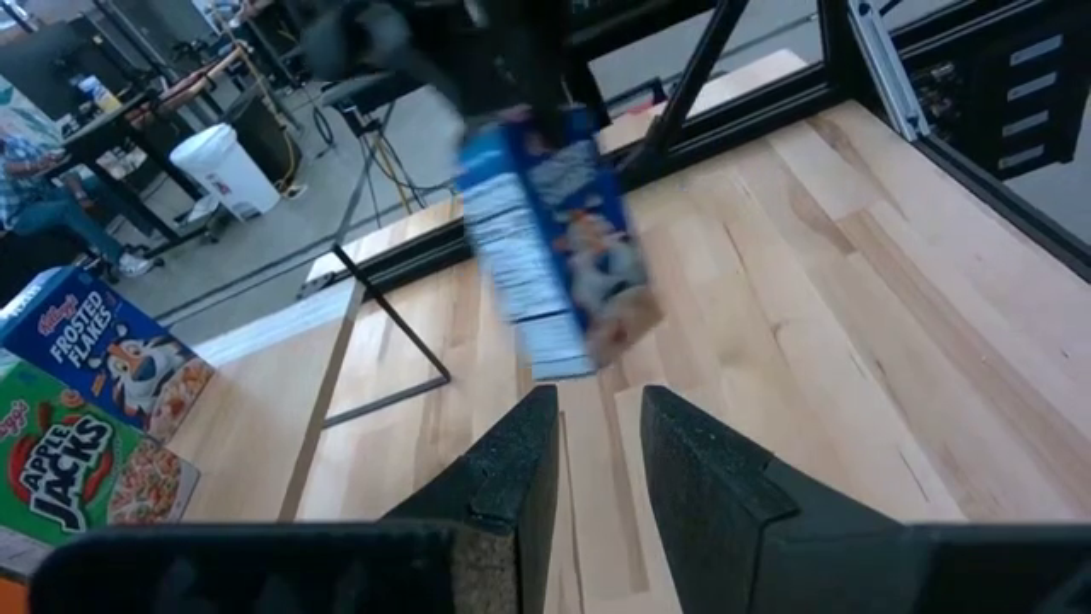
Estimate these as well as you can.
Input: How long would the blue cereal box located at <548, 224> be if I held it up to a ruler?
A) 12.2 cm B) 5.9 cm
Output: A) 12.2 cm
Input: How far back from the lens is the blue cereal box located at <548, 224>?
A) 51.2 cm B) 25.0 cm
Output: B) 25.0 cm
